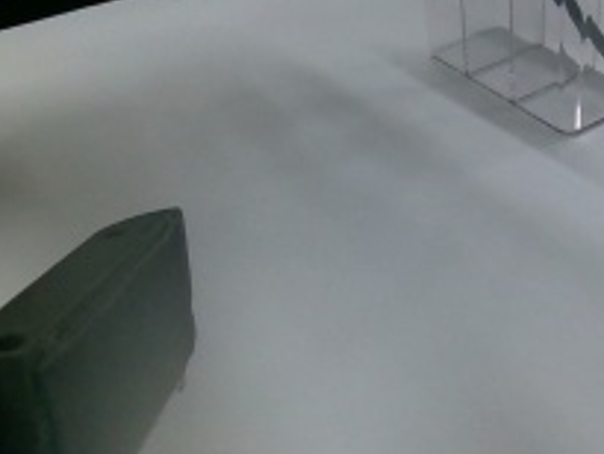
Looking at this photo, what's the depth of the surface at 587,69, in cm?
Around 27.4 cm
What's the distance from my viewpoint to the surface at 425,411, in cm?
Around 20.2 cm
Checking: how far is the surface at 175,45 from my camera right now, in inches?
Around 18.6 in
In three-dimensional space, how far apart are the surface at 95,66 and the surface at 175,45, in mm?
Around 56 mm
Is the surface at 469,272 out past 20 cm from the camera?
Yes
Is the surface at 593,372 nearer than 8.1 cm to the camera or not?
No
